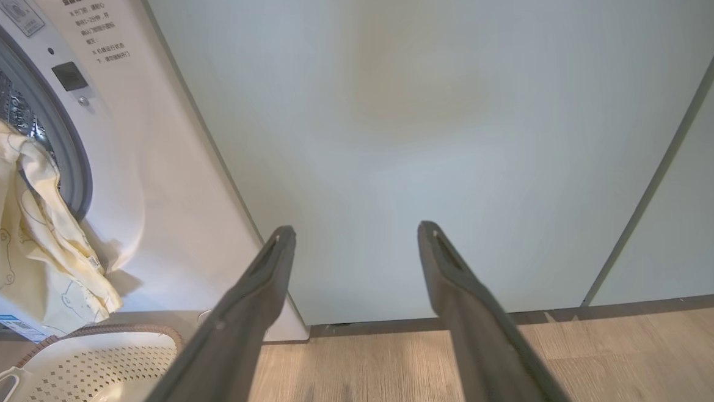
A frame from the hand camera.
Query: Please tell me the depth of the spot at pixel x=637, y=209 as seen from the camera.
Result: 30.7 centimetres
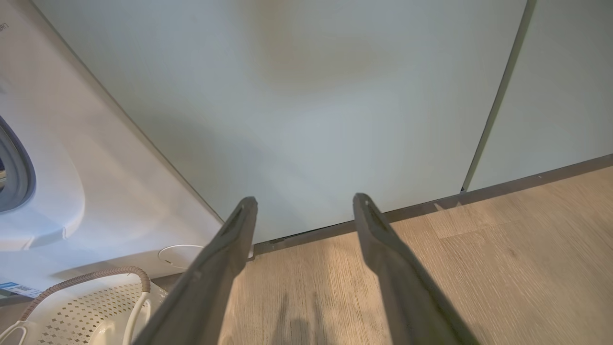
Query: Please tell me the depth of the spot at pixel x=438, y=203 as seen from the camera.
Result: 52.3 centimetres
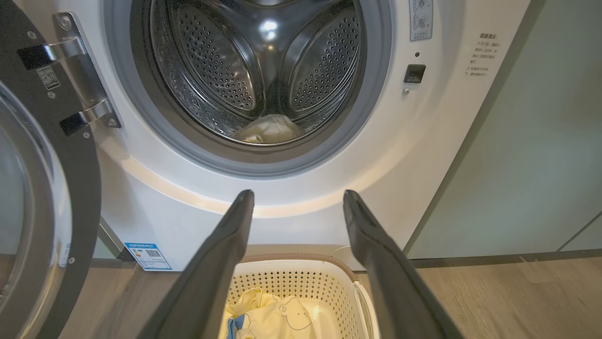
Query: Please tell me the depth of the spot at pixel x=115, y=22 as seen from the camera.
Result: 23.9 centimetres
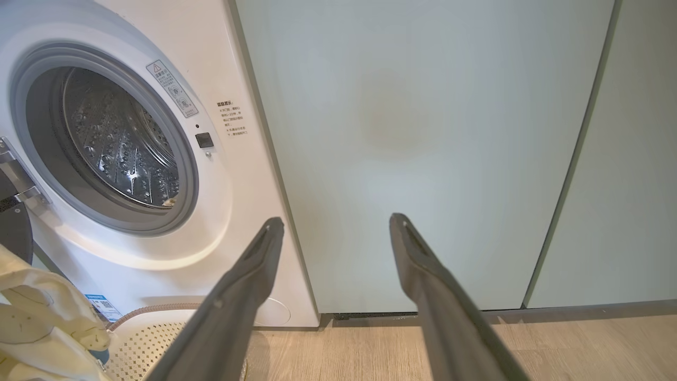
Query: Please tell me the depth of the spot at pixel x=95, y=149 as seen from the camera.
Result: 49.4 centimetres
